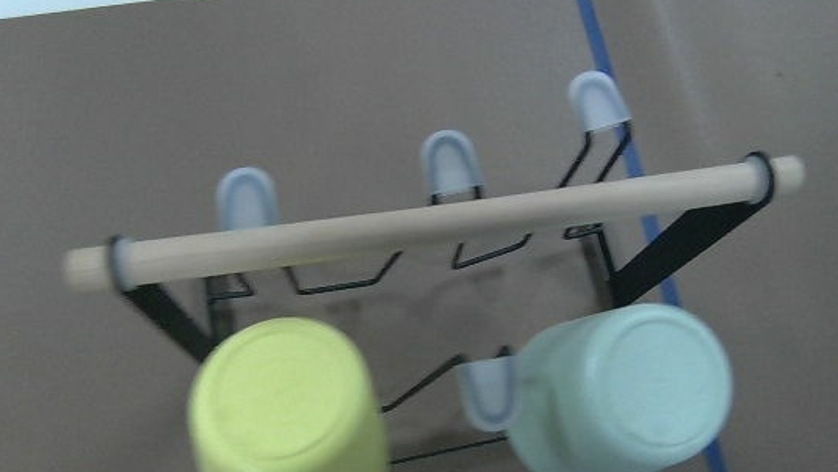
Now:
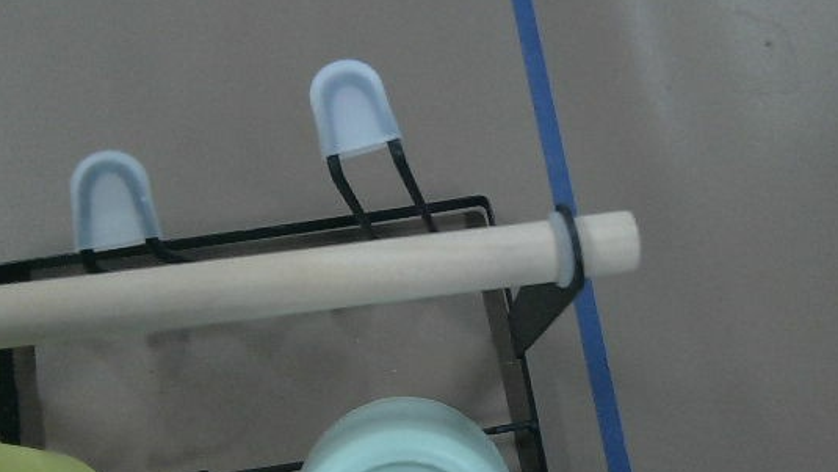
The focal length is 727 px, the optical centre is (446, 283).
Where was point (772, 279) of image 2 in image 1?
[799, 249]
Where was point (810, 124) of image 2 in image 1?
[815, 134]
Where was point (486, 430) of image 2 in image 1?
hidden
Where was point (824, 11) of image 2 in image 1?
[816, 51]
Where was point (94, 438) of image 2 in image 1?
hidden
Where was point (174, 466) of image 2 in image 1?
hidden
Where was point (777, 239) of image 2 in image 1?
[800, 219]
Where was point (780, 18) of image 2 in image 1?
[785, 56]
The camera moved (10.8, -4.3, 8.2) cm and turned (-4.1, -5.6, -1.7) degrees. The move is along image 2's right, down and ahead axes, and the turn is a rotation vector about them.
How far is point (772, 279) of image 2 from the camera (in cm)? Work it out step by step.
Same point in image 1: (799, 249)
Lens distortion: small
Corrected for the turn = (799, 249) rotated by (4.1, 5.6, 1.7) degrees = (896, 205)
Shift in x = 896 - 772 = 124 px
Pixels from centre = 896 - 446 = 450 px
Depth = (focal length · move right - pixels from centre · move ahead) / shift = (727 · 10.8 - 450 · 8.2) / 124 = (7851.6 - 3690) / 124 = 4161.6 / 124 = 33.6 cm
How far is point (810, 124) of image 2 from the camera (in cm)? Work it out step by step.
Same point in image 1: (815, 134)
Lens distortion: small
Corrected for the turn = (815, 134) rotated by (4.1, 5.6, 1.7) degrees = (923, 81)
Shift in x = 923 - 810 = 113 px
Pixels from centre = 923 - 446 = 477 px
Depth = (focal length · move right - pixels from centre · move ahead) / shift = (727 · 10.8 - 477 · 8.2) / 113 = (7851.6 - 3911.4) / 113 = 3940.2 / 113 = 34.9 cm
